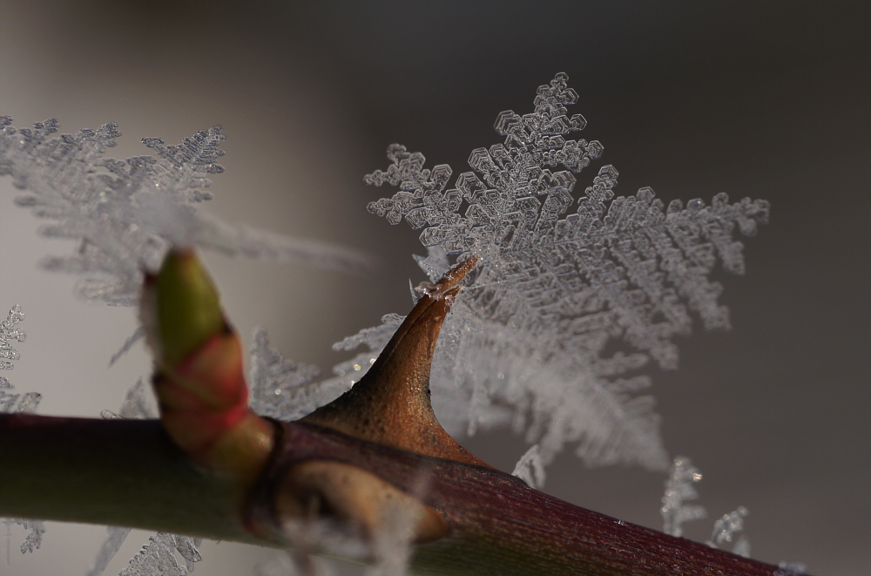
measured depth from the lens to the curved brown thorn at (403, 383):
2.9 cm
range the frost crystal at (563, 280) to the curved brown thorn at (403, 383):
1.0 cm
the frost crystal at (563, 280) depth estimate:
3.7 cm
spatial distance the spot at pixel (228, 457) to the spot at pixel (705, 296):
2.3 cm
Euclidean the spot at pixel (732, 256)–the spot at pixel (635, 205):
0.5 cm
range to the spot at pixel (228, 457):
2.5 cm
